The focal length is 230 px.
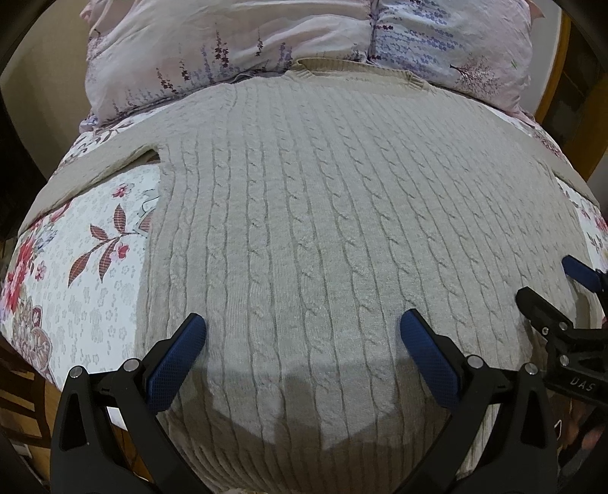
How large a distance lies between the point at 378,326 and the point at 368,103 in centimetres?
24.7

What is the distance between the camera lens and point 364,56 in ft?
0.913

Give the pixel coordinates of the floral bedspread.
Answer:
(87, 266)

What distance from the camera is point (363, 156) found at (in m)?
0.177

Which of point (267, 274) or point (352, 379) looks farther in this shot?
point (267, 274)

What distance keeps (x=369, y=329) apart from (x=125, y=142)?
13.39 inches

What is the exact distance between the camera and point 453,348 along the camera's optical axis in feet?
0.232

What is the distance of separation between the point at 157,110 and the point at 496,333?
0.478 metres

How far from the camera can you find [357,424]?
0.085 m

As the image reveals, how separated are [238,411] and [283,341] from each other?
0.142 ft

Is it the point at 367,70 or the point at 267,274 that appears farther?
the point at 367,70

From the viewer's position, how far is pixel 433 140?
0.196 meters

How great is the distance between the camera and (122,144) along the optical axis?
21.9 cm

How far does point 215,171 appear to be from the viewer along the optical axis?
17.2 cm

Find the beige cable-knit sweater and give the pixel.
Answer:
(323, 212)

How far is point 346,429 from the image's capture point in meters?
0.085

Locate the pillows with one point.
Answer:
[227, 41]

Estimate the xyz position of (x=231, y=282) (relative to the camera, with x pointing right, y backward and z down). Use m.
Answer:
(-0.039, -0.125, 0.019)

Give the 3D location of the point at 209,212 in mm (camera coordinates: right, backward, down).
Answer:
(-63, -150, -24)

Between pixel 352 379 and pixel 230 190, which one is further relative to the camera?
pixel 230 190
